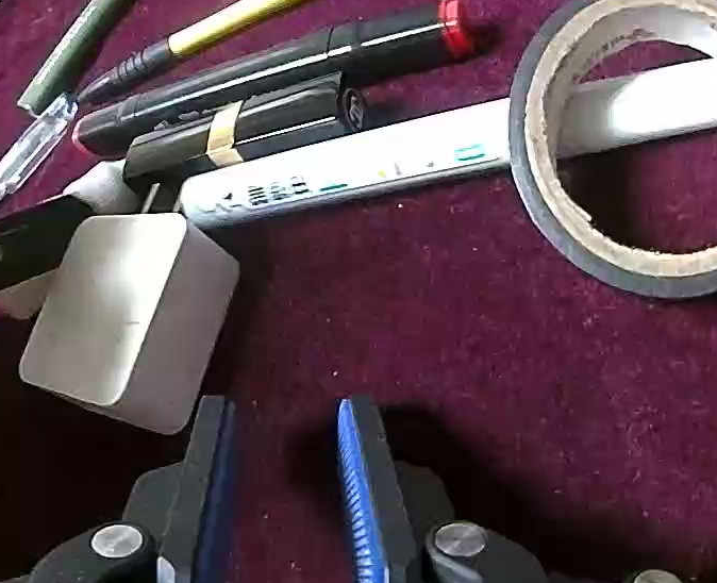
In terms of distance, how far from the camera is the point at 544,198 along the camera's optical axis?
108 millimetres

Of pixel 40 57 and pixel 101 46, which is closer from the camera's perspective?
pixel 101 46

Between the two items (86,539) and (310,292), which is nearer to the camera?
(86,539)

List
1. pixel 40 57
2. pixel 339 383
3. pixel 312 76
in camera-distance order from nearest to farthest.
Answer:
pixel 339 383 → pixel 312 76 → pixel 40 57

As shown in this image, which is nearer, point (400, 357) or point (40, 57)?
point (400, 357)

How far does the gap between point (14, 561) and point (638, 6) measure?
20.6cm

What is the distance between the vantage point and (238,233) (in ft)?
0.56

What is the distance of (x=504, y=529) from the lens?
111mm

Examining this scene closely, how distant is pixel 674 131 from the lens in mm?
118

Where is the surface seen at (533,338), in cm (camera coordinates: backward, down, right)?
(-12.3, 0.9, 3.4)

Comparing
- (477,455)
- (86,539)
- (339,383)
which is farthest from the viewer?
(339,383)

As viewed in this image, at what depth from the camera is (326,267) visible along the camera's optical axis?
154 millimetres

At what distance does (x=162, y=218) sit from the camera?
149 millimetres

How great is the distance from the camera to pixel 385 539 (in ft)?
0.27

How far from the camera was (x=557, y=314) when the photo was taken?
12.3 cm

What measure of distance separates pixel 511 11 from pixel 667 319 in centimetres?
9.5

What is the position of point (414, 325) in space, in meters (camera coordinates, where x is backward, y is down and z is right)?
(-0.137, 0.007, 0.012)

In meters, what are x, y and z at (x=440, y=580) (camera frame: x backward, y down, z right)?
(-0.079, 0.037, 0.011)

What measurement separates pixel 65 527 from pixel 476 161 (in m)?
0.14

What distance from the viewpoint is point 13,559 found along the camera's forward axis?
16.0 cm

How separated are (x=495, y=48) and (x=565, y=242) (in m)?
0.07

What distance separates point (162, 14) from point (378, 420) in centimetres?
21.8

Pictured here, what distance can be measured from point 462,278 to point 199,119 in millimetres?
90
